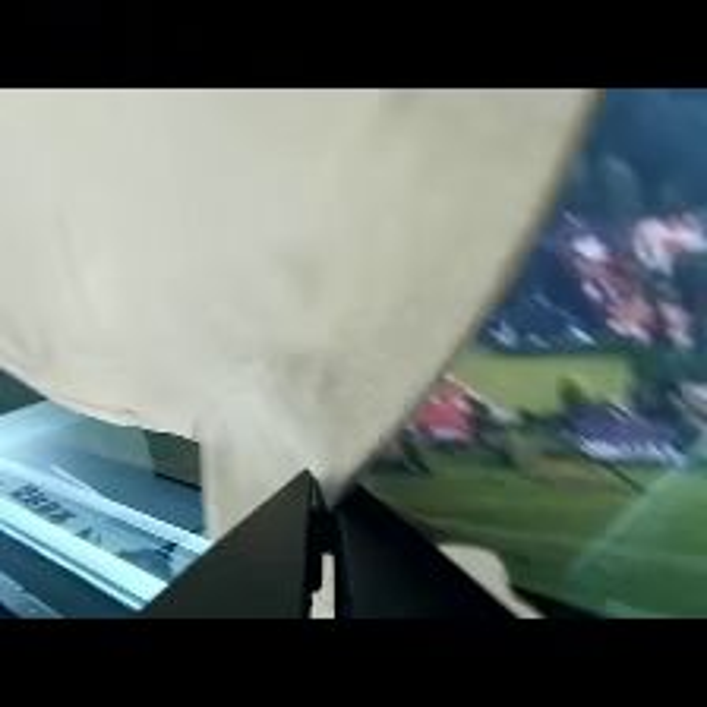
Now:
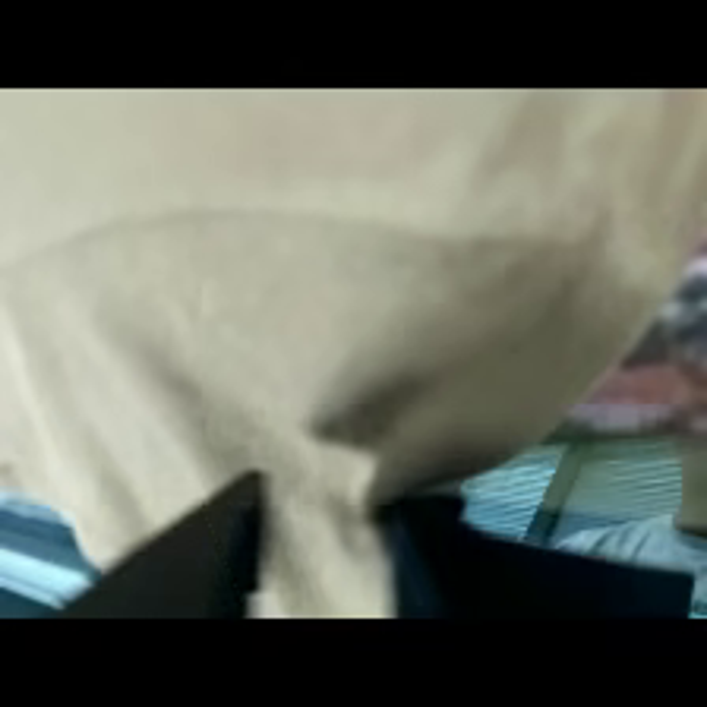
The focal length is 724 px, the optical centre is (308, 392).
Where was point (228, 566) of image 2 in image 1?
on the gripper
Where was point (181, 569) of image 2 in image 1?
on the gripper
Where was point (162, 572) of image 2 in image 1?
on the gripper
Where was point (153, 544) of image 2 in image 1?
on the gripper
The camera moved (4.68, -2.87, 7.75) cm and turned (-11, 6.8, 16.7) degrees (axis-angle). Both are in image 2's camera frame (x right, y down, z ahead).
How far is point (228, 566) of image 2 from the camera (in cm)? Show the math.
Same point in image 1: it moves with the camera, so can't triangulate
Estimated depth: about 15.2 cm
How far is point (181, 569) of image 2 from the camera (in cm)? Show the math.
Same point in image 1: it moves with the camera, so can't triangulate
Estimated depth: about 13.5 cm
